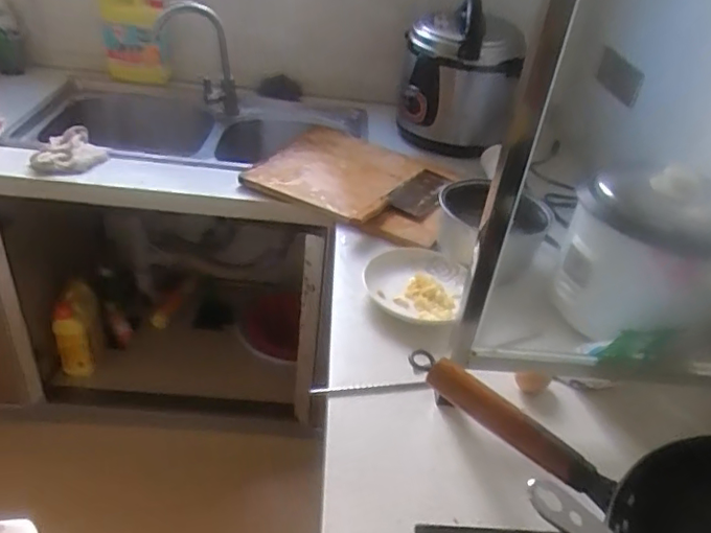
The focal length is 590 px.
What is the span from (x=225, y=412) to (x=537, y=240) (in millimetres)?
948

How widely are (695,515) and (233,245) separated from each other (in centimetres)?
118.0

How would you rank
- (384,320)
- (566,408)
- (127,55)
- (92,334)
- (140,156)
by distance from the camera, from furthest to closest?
1. (92,334)
2. (127,55)
3. (140,156)
4. (384,320)
5. (566,408)

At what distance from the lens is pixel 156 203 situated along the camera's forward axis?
1075 mm

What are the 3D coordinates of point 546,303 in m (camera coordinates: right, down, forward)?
(0.327, 0.064, 1.020)

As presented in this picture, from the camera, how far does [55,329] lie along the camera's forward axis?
1366 mm

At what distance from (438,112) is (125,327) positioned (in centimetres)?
101.6

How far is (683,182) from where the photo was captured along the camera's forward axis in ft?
2.69

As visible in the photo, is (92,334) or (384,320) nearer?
(384,320)

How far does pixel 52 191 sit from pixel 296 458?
88.9cm

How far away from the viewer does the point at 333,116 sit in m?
1.47

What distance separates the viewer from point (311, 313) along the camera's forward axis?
129.4cm

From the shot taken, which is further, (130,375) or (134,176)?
(130,375)

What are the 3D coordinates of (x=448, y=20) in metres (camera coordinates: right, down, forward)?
(0.205, -0.545, 1.316)

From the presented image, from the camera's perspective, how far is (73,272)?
1422 millimetres

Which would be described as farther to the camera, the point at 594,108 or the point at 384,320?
the point at 594,108

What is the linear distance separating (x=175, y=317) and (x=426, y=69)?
0.96 m

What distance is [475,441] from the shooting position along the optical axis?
0.71 metres

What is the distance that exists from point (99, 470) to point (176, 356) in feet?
1.10

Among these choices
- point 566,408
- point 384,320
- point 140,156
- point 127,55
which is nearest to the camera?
point 566,408

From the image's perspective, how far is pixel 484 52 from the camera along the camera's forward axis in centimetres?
123.2

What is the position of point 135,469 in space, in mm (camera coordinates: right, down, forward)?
(-568, 525, 1536)

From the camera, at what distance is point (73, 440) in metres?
1.50
